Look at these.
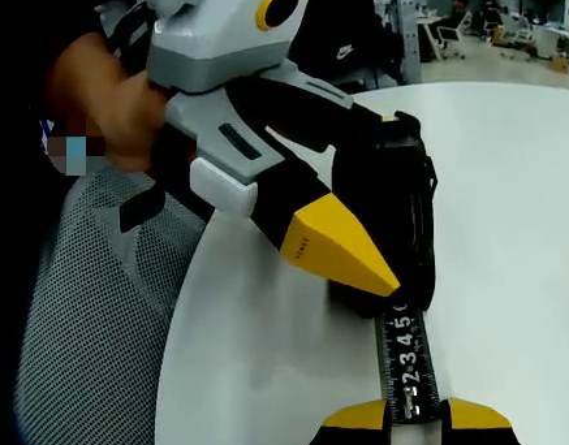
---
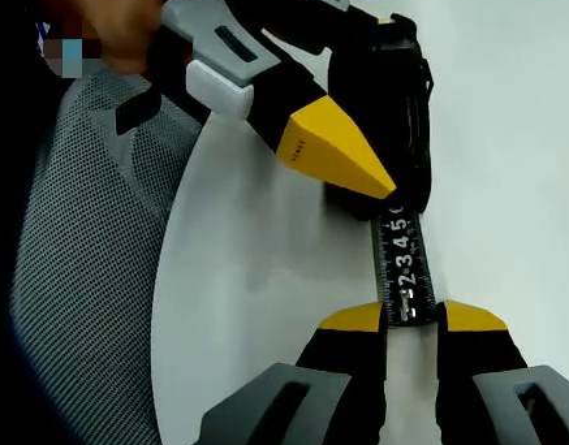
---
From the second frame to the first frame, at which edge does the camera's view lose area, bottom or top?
bottom
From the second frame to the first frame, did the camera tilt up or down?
up
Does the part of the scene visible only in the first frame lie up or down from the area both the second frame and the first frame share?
up
